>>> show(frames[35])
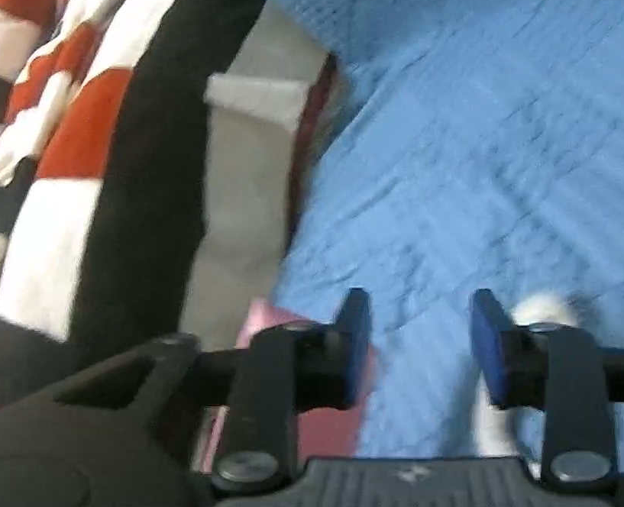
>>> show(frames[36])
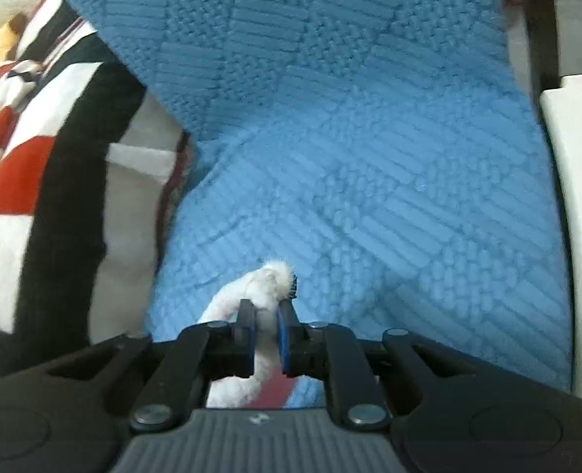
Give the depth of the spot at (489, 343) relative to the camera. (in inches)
Approx. 7.1 inches

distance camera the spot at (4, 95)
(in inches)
Approx. 17.4 inches

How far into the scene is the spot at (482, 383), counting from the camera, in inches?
Approx. 2.5 inches

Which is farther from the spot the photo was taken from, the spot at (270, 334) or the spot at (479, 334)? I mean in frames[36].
The spot at (479, 334)

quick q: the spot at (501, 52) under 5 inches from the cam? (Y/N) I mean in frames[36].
N

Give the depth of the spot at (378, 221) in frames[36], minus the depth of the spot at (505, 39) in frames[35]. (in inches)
-1.6 inches

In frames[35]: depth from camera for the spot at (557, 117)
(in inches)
Approx. 9.8 inches

